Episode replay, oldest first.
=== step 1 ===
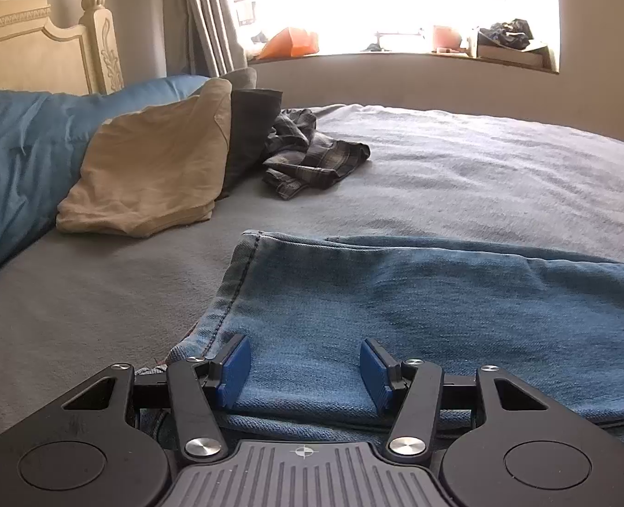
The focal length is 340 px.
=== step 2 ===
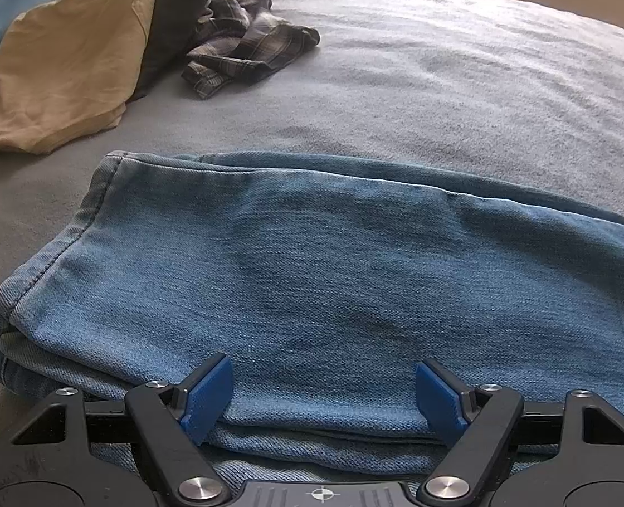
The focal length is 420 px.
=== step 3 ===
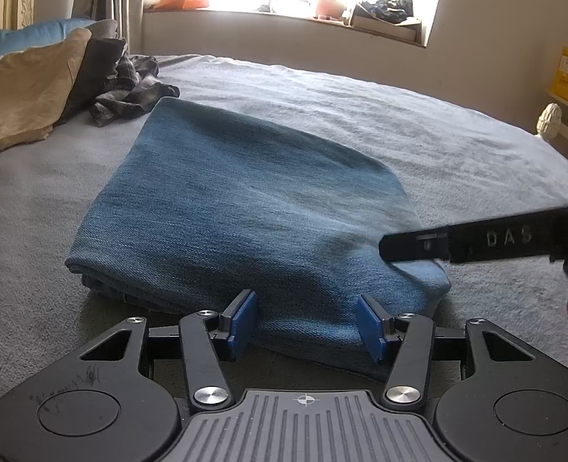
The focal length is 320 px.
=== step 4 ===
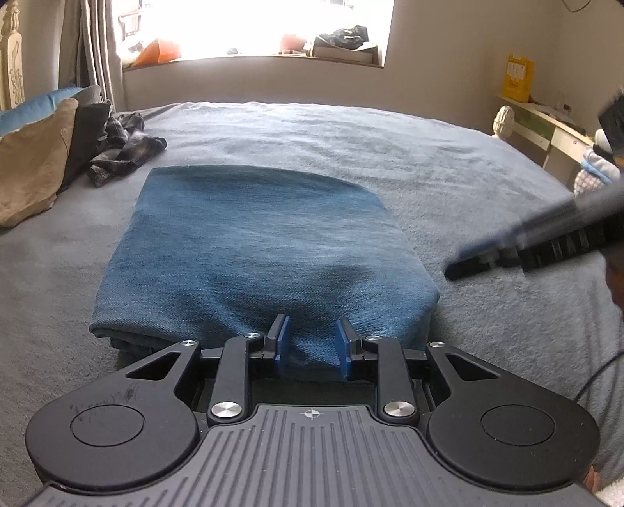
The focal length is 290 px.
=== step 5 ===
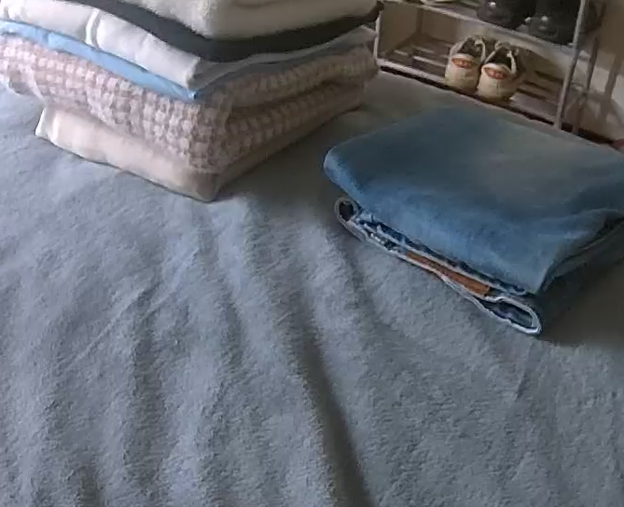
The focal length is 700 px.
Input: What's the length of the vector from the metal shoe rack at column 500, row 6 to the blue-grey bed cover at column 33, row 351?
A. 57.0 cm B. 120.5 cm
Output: B. 120.5 cm
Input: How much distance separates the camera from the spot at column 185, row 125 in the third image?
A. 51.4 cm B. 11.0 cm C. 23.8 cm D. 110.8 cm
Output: C. 23.8 cm
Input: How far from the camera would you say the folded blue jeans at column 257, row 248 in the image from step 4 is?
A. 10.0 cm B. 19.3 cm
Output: B. 19.3 cm
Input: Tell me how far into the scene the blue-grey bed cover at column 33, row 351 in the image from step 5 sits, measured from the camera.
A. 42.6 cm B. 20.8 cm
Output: A. 42.6 cm
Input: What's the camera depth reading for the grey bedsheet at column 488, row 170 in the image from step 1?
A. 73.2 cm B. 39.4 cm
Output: B. 39.4 cm
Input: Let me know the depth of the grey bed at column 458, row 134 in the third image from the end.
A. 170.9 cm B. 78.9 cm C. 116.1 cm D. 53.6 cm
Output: D. 53.6 cm
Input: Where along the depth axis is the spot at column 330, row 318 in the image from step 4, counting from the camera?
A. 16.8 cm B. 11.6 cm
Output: A. 16.8 cm
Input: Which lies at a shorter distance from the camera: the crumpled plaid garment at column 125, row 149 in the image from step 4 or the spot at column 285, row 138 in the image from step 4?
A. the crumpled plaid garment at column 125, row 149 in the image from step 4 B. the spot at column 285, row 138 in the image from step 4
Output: A. the crumpled plaid garment at column 125, row 149 in the image from step 4
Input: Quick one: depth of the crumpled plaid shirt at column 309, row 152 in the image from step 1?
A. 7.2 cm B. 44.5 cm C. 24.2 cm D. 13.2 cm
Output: B. 44.5 cm
